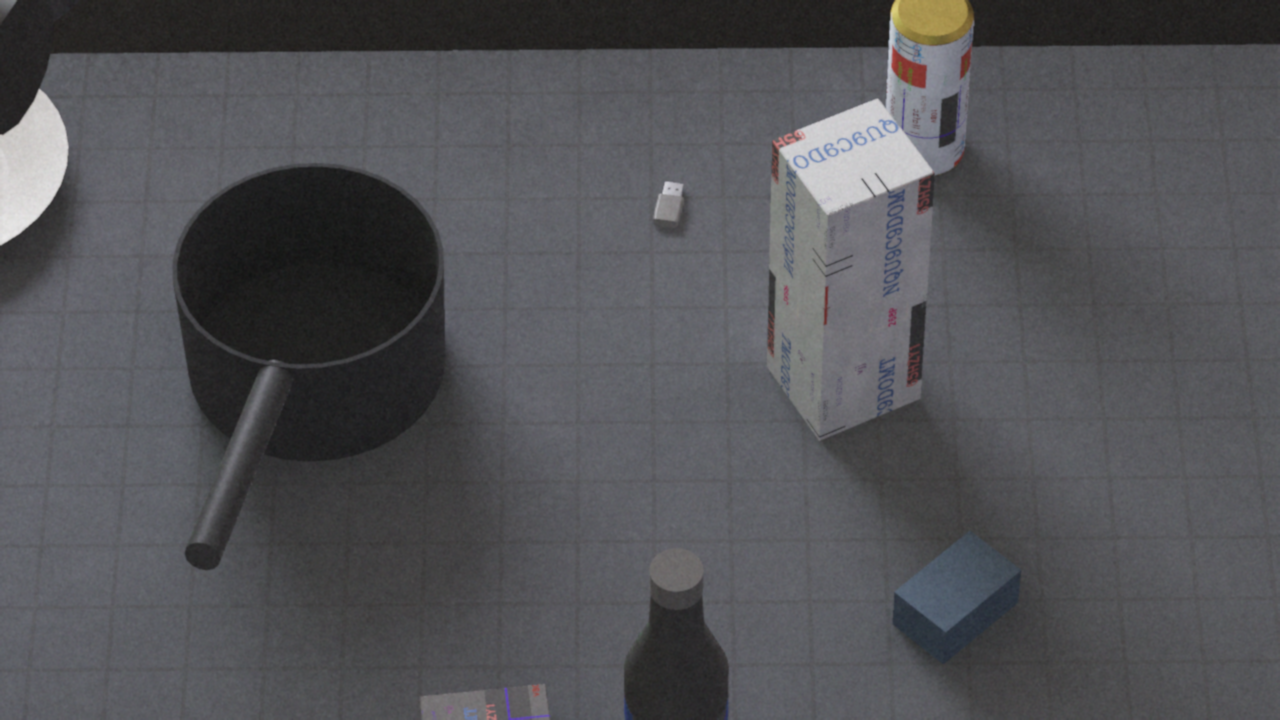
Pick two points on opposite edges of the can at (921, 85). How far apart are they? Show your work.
Actual span ~ 5.2 cm
Opposite edges: (887, 84), (968, 88)
Span in pixels = sqrt((968 - 887)**2 + (88 - 84)**2) = 81 px
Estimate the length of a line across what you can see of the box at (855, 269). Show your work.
Actual span ~ 10.1 cm
Opposite edges: (769, 268), (928, 271)
Span in pixels = sqrt((928 - 769)**2 + (271 - 268)**2) = 159 px
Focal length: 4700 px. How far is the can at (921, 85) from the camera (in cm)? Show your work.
Depth = focal length * actual span / span in pixels = 4700 * 5.2 / 81 = 301.7 cm
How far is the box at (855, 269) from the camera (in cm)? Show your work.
Depth = focal length * actual span / span in pixels = 4700 * 10.1 / 159 = 298.6 cm
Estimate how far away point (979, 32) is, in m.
3.539
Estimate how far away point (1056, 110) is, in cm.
314.4
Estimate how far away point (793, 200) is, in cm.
284.3
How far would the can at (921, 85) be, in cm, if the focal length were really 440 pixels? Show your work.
Depth = focal length * actual span / span in pixels = 440 * 5.2 / 81 = 28.2 cm
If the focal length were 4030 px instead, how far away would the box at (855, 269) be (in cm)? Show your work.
Depth = focal length * actual span / span in pixels = 4030 * 10.1 / 159 = 256.0 cm
